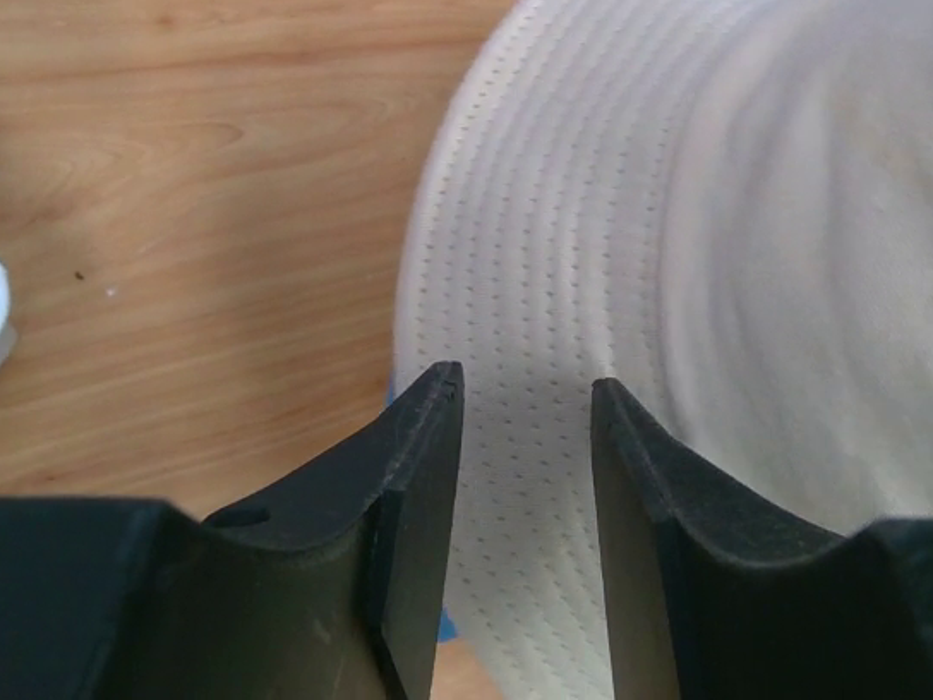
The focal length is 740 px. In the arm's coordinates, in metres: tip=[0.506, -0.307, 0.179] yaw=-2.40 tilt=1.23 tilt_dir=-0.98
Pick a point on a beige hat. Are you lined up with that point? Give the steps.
Beige hat: pixel (827, 201)
Spot straight below the gripper: (523, 388)
Gap right in the picture ~ 0.038 m
Gap up in the picture ~ 0.028 m
Picture right, in the arm's axes = (cos(yaw), sin(yaw)) = (cos(-2.40), sin(-2.40)) = (-0.737, -0.675)
Picture up, in the arm's axes = (-sin(yaw), cos(yaw)) = (0.675, -0.737)
Move = gap right * picture right + gap up * picture up = 0.038 * (-0.737, -0.675) + 0.028 * (0.675, -0.737) = (-0.009, -0.046) m
Goal = tip + move = (0.506, -0.307) + (-0.009, -0.046) = (0.497, -0.353) m
Distance to move = sqrt((-0.009)**2 + (-0.046)**2) = 0.047 m
Lined up (within 0.02 m)? 0.047 >= 0.02, so no
